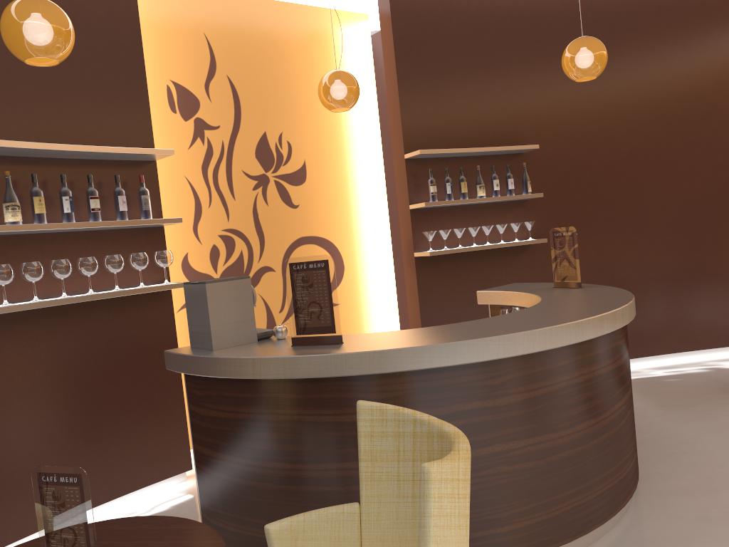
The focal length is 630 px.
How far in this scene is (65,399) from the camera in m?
3.77

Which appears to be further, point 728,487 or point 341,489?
point 728,487

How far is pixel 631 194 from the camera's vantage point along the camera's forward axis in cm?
631

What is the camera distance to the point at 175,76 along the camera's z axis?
5.17 meters

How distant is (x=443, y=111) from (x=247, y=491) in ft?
12.9

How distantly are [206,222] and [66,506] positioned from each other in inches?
146

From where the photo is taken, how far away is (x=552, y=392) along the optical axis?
2849mm

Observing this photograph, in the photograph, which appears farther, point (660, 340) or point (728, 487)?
point (660, 340)

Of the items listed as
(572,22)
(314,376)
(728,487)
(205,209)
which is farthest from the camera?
(572,22)

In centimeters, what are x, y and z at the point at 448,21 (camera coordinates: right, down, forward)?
(76, -230, 575)

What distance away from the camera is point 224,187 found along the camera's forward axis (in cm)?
539

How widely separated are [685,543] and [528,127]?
409cm

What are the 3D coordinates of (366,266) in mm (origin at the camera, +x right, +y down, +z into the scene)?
(25, -74, 6234)

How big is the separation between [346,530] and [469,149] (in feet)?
13.4

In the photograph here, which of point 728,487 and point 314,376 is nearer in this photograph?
point 314,376

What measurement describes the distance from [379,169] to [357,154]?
30cm

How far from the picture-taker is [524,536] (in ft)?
9.16

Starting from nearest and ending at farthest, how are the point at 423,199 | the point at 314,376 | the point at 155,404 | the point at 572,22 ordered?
the point at 314,376 < the point at 155,404 < the point at 423,199 < the point at 572,22

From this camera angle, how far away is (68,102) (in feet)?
12.7

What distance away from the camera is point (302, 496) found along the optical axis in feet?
9.19

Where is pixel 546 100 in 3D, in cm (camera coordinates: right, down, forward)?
(176, -168, 610)

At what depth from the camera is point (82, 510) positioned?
1760mm

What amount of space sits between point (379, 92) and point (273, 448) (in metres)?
4.99
